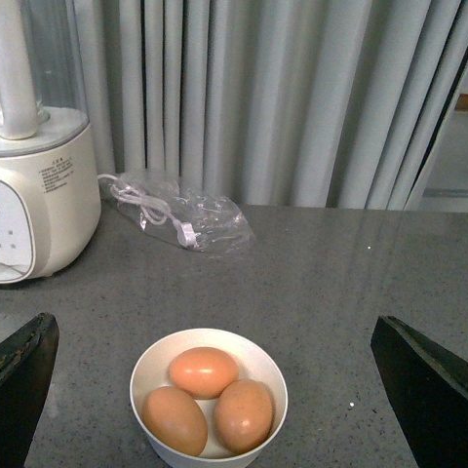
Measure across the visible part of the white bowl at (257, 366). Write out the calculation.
Real span ≈ 11.6 cm
Opposite edges: (130, 398), (287, 398)
Apparent span = 287 - 130 = 157 px
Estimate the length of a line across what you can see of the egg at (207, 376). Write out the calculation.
Real span ≈ 4.3 cm
Opposite edges: (185, 351), (221, 391)
Apparent span = √((221 - 185)² + (391 - 351)²) = 54 px
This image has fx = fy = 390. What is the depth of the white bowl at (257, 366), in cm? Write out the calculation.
Depth = focal length × real span / apparent span = 390 × 11.6 / 157 = 28.8 cm
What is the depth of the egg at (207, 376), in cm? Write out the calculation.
Depth = focal length × real span / apparent span = 390 × 4.3 / 54 = 31.1 cm
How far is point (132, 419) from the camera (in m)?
0.316
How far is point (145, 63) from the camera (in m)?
0.570
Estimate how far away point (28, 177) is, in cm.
38.2
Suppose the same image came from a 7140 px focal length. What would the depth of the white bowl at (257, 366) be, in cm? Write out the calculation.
Depth = focal length × real span / apparent span = 7140 × 11.6 / 157 = 527.5 cm
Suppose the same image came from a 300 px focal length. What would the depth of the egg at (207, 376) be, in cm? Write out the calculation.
Depth = focal length × real span / apparent span = 300 × 4.3 / 54 = 23.9 cm
